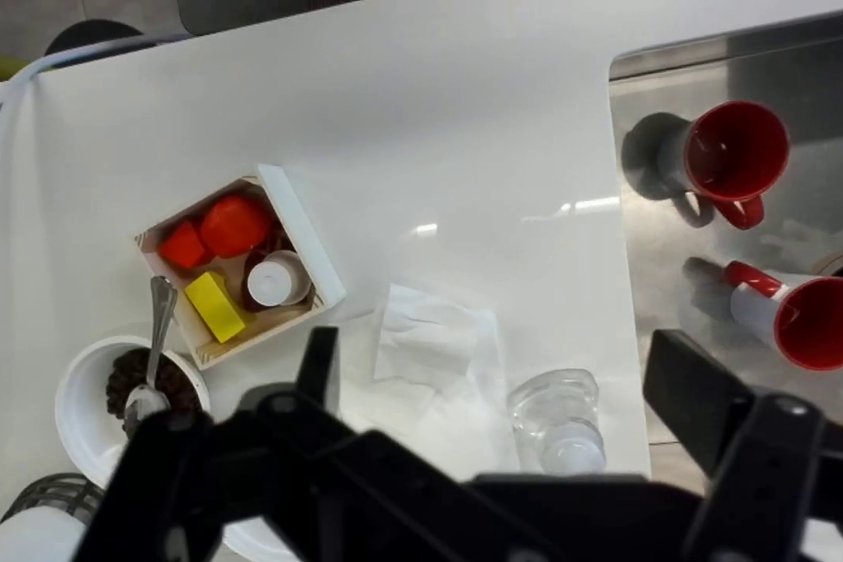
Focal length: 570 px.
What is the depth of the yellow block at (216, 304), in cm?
51.1
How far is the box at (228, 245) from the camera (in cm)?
49.9
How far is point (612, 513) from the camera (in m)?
0.088
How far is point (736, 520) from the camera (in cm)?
7.6
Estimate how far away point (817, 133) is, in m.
0.591
